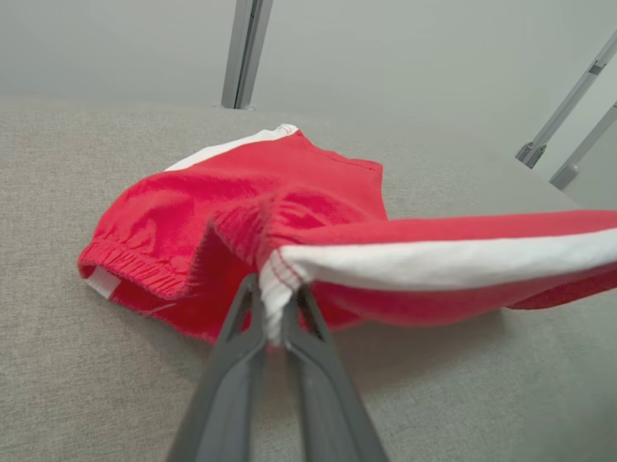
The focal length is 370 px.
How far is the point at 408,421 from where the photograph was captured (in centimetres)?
23.3

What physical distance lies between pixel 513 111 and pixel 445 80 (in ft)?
1.010

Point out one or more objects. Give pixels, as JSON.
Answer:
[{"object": "garment", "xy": [224, 226]}]

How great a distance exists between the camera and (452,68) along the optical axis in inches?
37.47

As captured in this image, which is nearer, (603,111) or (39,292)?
(39,292)

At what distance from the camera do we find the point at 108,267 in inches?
7.60

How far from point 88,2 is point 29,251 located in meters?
0.530

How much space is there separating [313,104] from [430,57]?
300 millimetres

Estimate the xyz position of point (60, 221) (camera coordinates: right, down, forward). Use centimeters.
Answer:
(-17.3, -0.7, 24.9)

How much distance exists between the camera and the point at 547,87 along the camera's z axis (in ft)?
3.683

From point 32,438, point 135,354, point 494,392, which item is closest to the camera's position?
point 32,438

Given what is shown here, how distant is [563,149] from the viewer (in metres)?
1.194

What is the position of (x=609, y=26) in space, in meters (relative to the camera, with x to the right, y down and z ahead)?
(0.810, -0.550, 1.049)

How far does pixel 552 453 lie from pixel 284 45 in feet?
2.489

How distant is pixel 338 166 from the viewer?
0.392 metres

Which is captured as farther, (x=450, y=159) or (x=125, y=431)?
(x=450, y=159)

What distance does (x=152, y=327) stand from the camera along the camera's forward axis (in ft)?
0.713

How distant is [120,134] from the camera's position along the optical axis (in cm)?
35.6
